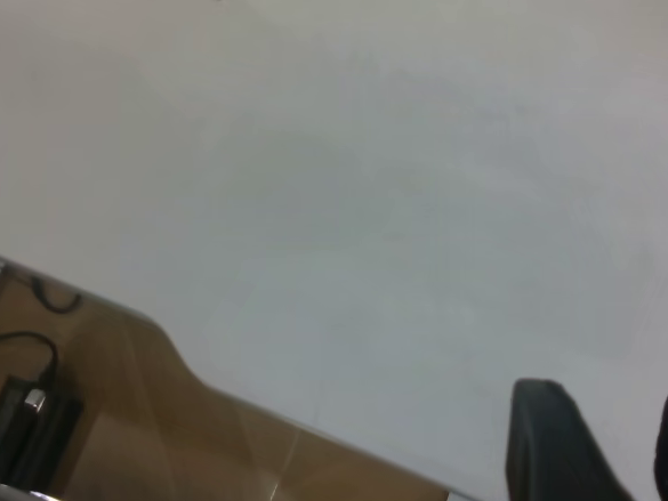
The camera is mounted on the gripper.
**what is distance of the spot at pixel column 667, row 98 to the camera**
It's roughly 48.5 centimetres from the lens.

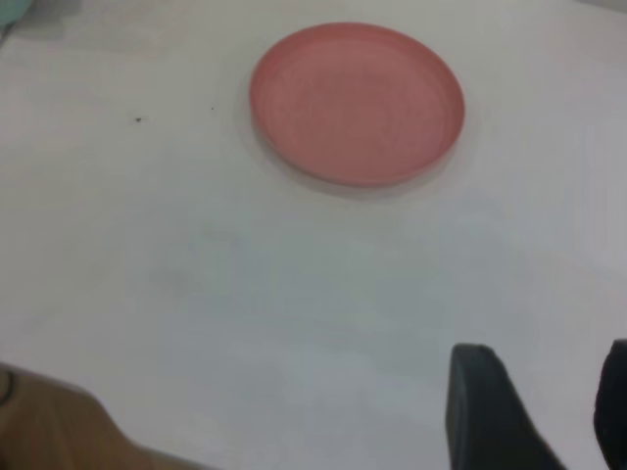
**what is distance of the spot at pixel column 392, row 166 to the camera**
It's roughly 53.9 centimetres from the lens.

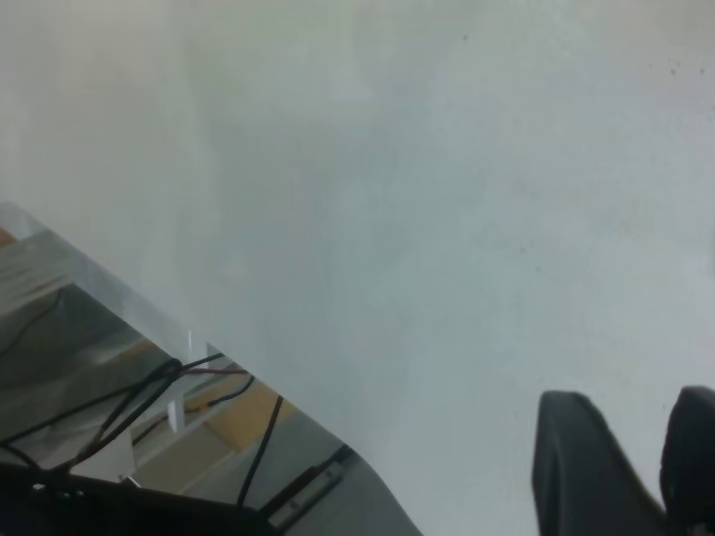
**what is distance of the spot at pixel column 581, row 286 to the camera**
It's roughly 21.1 centimetres from the lens.

